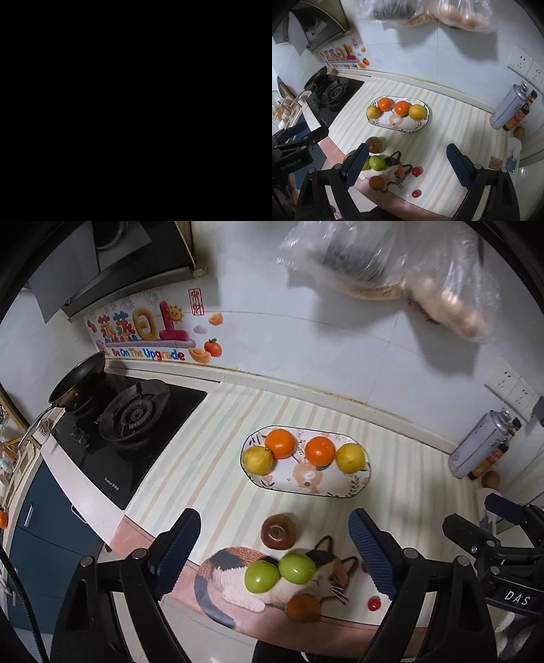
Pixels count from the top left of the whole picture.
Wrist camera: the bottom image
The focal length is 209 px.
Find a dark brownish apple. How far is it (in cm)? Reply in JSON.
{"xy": [279, 531], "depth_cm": 32.1}
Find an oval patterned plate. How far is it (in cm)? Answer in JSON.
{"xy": [326, 488], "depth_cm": 40.9}
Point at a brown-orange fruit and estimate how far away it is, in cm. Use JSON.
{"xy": [302, 608], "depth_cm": 25.3}
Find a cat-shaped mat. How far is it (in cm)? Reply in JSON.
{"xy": [237, 592], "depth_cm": 30.7}
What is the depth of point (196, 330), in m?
0.49
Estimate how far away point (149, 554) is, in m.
0.07
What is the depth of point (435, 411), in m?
0.41
